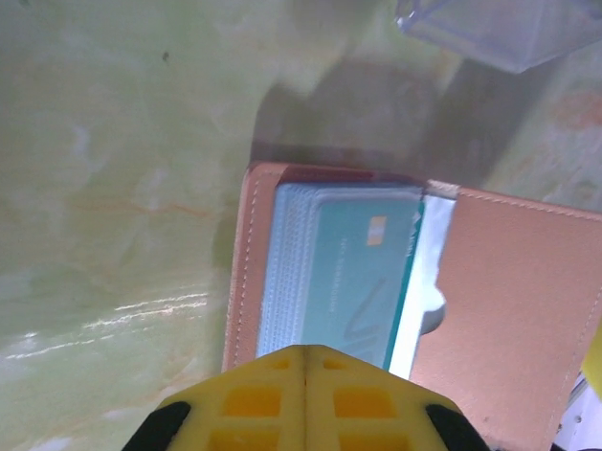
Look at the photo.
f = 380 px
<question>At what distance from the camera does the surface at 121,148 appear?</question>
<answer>9.2 cm, roughly.</answer>
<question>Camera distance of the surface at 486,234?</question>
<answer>14.3 cm, roughly.</answer>
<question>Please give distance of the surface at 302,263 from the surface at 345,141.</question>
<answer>It's about 5.0 cm.</answer>
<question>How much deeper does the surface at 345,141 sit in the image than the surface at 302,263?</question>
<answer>Something like 2.1 cm.</answer>
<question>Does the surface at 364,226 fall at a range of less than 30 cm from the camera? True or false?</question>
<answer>true</answer>
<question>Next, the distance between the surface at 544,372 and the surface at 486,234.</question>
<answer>5.9 cm or so.</answer>
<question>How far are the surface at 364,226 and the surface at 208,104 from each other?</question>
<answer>Roughly 6.3 cm.</answer>
